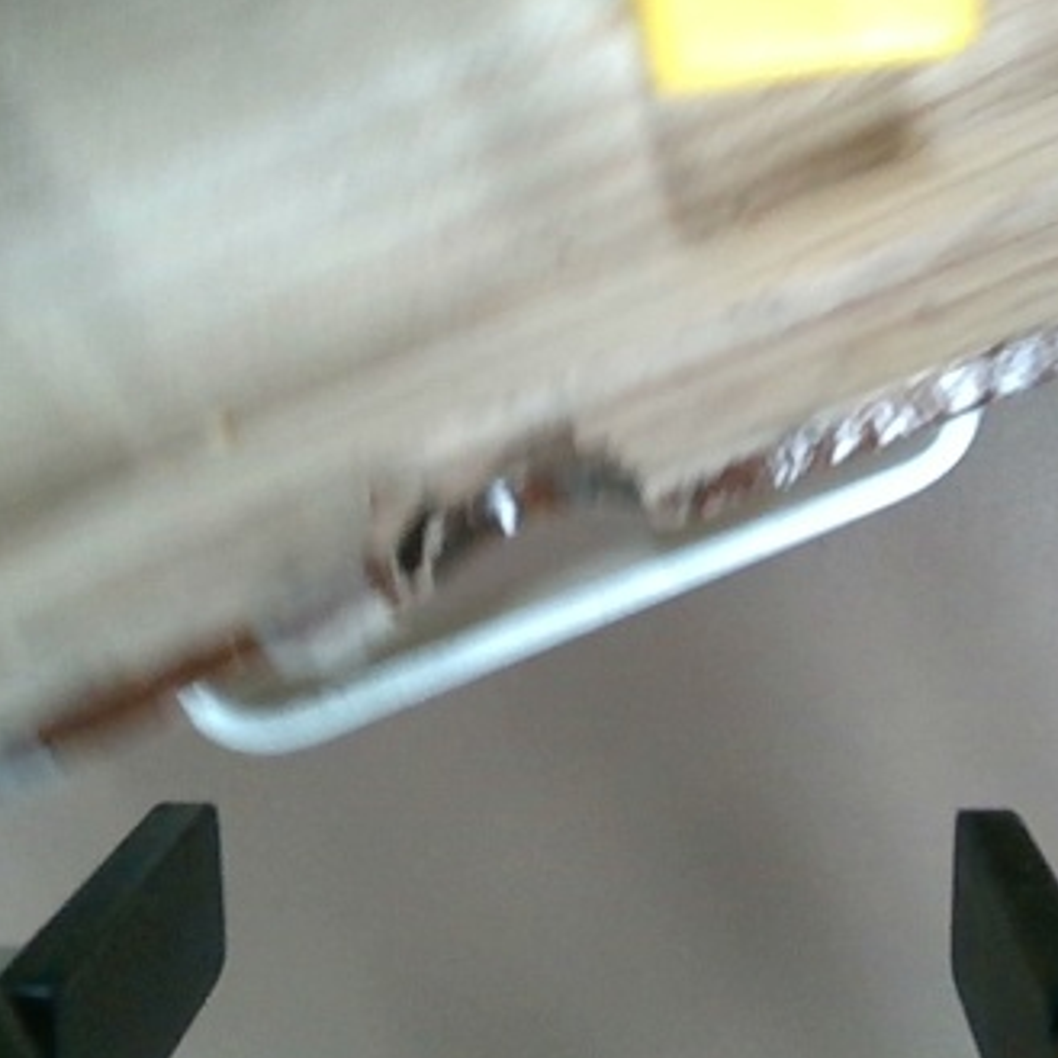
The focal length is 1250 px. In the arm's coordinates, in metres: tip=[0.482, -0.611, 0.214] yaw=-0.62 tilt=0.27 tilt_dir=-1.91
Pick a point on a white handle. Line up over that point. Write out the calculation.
White handle: at (593, 596)
Going straight down, the gripper lands at: (577, 563)
Offset right in the image ≈ 0.003 m
Offset up in the image ≈ -0.008 m
Image right, in the arm's axes = (cos(yaw), sin(yaw)) = (cos(-0.62), sin(-0.62)) = (0.814, -0.581)
Image up, in the arm's axes = (-sin(yaw), cos(yaw)) = (0.581, 0.814)
Move = offset right * image right + offset up * image up = 0.003 * (0.814, -0.581) + (-0.008) * (0.581, 0.814) = (-0.002, -0.008) m
Target = tip + move = (0.482, -0.611) + (-0.002, -0.008) = (0.480, -0.619) m
Length of the move = sqrt((-0.002)^2 + (-0.008)^2) = 0.008 m
Lined up to begin with (within 0.02 m)? 0.008 < 0.02, so yes
